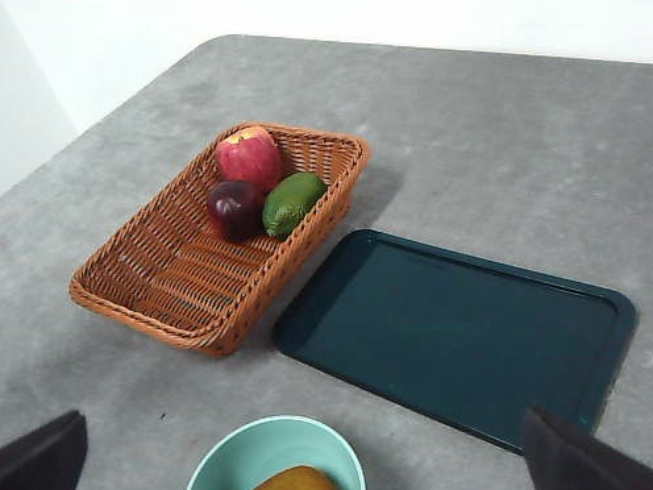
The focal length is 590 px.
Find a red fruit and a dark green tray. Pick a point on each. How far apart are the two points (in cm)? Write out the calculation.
Red fruit: pixel (248, 156), depth ≈ 62.2 cm
Dark green tray: pixel (454, 331), depth ≈ 49.4 cm
Gap across the image ≈ 25.3 cm
Depth gap = 62.2 - 49.4 = 12.8 cm
Total distance = √(gap across the image² + depth gap²) = √(25.3² + 12.8²) = 28.4 cm
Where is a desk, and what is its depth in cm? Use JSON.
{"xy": [504, 129], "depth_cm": 67.6}
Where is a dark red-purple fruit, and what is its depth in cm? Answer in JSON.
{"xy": [231, 208], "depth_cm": 59.0}
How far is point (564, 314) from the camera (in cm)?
48.3
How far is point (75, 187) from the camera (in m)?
0.800
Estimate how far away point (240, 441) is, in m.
0.420
